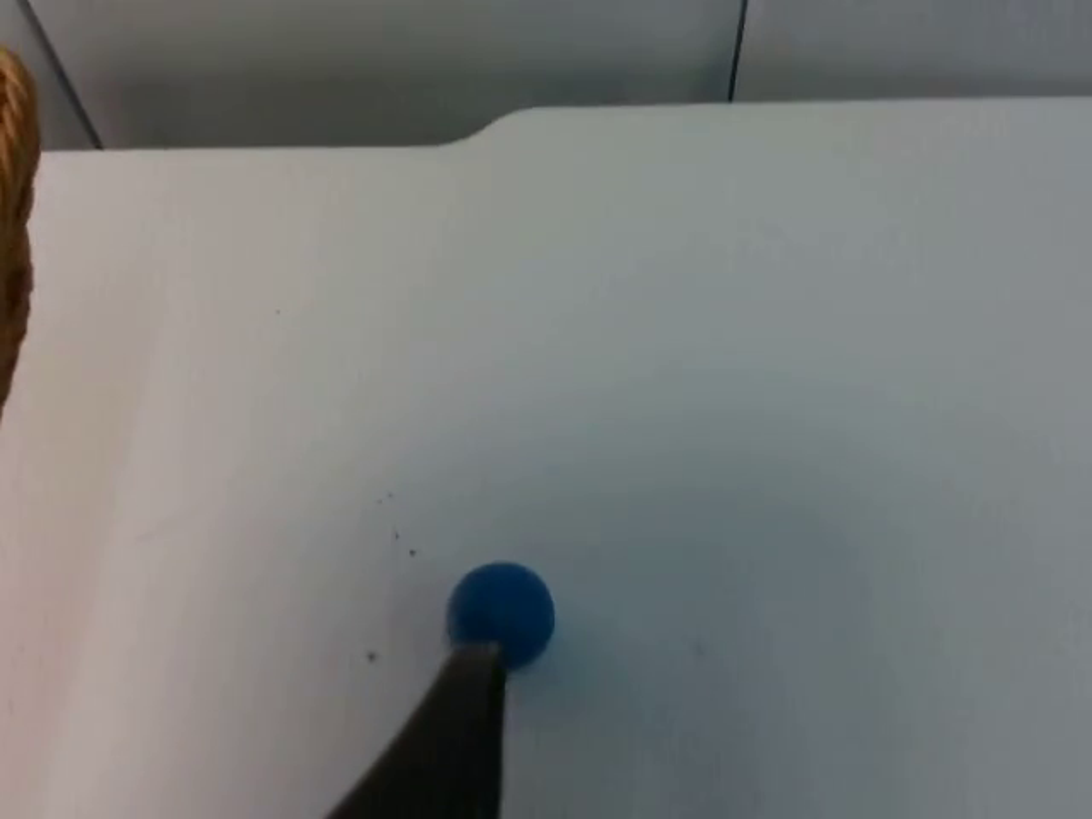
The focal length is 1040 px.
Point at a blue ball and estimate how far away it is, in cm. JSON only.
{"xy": [502, 604], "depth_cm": 40.5}
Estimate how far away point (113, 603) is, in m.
0.449
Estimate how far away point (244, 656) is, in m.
0.436
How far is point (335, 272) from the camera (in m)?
0.540
